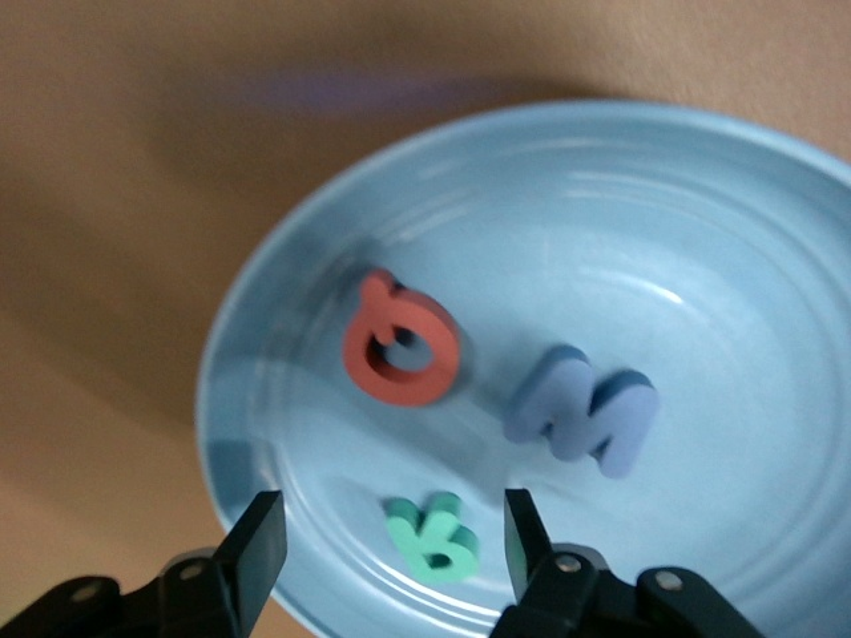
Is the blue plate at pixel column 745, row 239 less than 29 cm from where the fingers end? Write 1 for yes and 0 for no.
1

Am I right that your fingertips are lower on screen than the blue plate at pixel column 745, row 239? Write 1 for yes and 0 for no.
1

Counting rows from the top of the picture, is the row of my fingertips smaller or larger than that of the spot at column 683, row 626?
smaller

